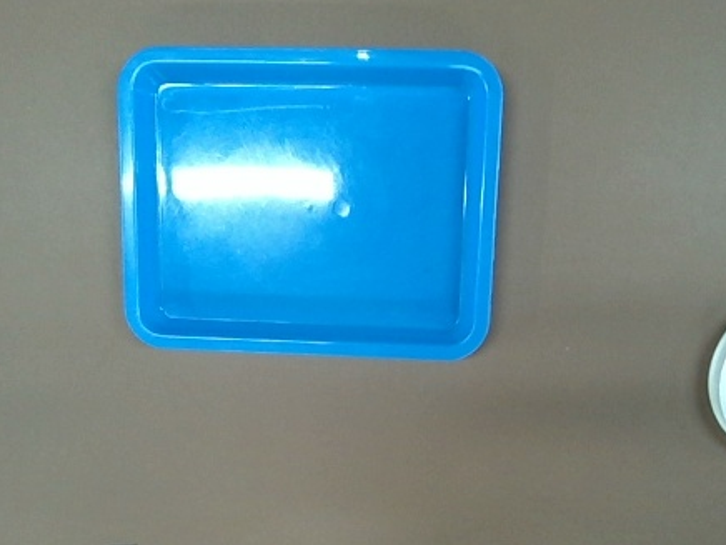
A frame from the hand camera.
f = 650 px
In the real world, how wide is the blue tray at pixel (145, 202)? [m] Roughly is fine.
0.33
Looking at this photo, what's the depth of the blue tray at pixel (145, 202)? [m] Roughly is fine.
0.59
